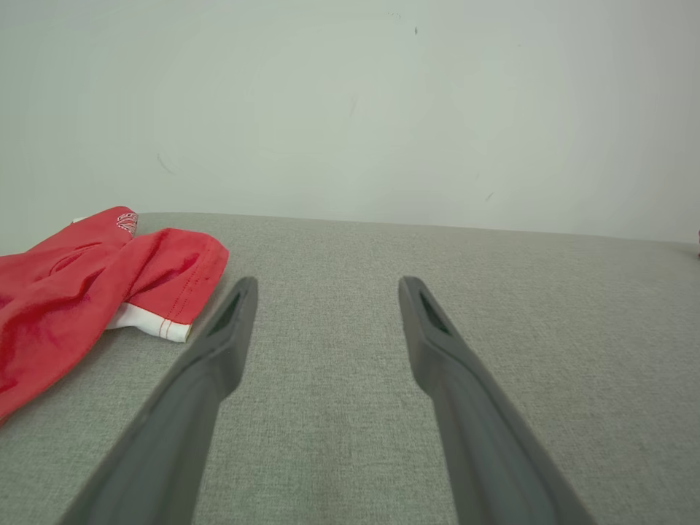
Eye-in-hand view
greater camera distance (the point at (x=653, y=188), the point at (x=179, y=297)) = The point at (x=653, y=188).
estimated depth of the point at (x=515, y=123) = 58 centimeters.
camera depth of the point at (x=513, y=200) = 64 centimeters.
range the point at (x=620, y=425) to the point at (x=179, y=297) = 28 centimeters.
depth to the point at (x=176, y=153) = 55 centimeters.
